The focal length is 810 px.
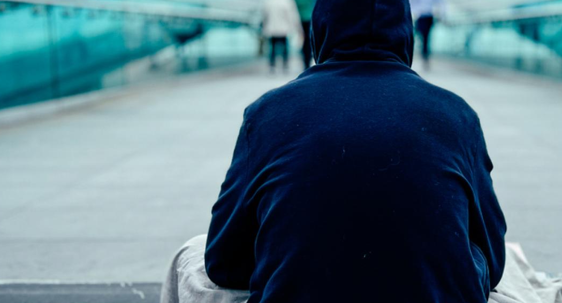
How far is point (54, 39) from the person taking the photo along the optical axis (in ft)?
28.9

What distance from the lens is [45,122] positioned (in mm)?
8165

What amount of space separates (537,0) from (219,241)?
11.9 metres

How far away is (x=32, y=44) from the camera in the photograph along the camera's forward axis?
844 centimetres

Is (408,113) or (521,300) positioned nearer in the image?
(408,113)

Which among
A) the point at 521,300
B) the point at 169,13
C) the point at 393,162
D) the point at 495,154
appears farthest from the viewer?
the point at 169,13

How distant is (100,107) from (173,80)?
9.30ft

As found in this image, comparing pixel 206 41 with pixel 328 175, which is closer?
pixel 328 175

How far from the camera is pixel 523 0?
13594 millimetres

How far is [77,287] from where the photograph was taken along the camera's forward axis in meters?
3.61

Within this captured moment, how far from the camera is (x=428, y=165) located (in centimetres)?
181

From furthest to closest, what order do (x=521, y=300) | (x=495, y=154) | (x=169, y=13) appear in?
(x=169, y=13) → (x=495, y=154) → (x=521, y=300)

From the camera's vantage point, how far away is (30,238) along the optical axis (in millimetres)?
4336

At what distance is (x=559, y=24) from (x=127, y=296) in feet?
31.3

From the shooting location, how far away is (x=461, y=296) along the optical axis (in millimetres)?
1871

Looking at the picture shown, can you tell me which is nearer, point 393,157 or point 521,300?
point 393,157

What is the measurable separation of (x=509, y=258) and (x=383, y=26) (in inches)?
50.1

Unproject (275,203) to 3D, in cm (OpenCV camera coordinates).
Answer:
(-1, 12, 185)

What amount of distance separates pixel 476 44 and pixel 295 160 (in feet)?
45.8

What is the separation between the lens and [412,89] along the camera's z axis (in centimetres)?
189

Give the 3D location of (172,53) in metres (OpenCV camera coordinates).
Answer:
(-1.60, -1.47, 12.12)

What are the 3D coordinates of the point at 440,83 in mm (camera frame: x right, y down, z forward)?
(2225, -944, 11057)

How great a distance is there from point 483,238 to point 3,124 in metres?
6.72
